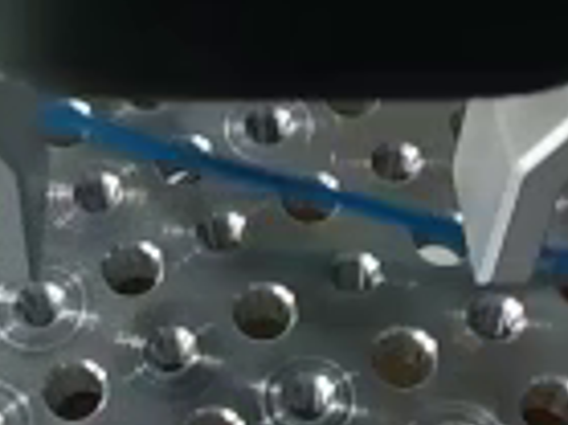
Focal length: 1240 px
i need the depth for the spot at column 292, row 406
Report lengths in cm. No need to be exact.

around 17cm

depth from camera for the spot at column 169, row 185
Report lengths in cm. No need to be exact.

around 18cm

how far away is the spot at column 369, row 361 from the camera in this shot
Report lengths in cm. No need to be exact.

around 17cm

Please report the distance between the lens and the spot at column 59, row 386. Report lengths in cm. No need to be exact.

around 17cm

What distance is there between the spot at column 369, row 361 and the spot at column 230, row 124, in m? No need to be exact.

around 0.04m

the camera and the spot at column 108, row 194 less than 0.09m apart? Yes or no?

no

